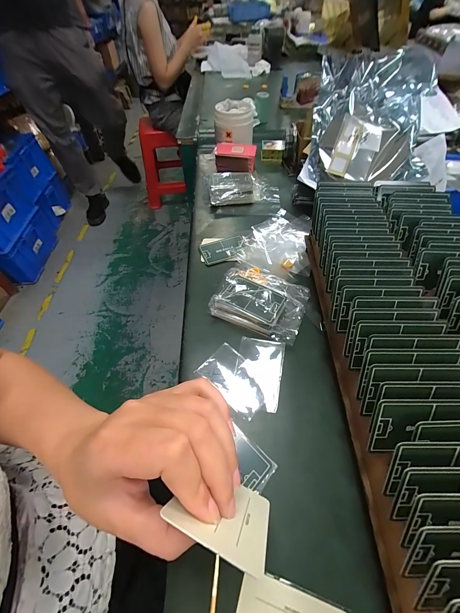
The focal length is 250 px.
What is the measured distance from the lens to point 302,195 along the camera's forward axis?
52.6 centimetres

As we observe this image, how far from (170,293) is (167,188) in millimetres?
906

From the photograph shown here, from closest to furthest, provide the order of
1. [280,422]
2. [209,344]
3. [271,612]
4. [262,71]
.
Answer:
1. [271,612]
2. [280,422]
3. [209,344]
4. [262,71]

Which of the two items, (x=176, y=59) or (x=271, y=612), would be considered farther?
(x=176, y=59)

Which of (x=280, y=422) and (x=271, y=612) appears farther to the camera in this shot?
(x=280, y=422)

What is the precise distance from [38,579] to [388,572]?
31.4cm

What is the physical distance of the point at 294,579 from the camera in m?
0.21

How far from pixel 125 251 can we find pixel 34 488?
1.46m

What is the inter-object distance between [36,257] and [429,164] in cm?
179.4

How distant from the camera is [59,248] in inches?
62.90

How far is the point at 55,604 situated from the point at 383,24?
2161mm

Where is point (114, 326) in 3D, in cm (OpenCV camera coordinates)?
(-56.5, 9.8, 125.1)

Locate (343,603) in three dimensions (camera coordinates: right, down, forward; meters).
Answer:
(0.090, 0.235, 0.201)

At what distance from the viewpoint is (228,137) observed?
1.987 ft

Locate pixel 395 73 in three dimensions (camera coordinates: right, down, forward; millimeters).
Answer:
(332, -468, 491)

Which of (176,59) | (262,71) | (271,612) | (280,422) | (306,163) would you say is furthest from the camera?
(176,59)

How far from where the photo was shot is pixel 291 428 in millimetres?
279

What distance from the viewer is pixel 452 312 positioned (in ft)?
0.81

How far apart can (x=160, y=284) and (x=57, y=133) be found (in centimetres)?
103.8

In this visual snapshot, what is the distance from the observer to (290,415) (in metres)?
0.29

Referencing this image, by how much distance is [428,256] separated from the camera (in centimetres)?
28.4

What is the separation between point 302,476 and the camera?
25.6 cm
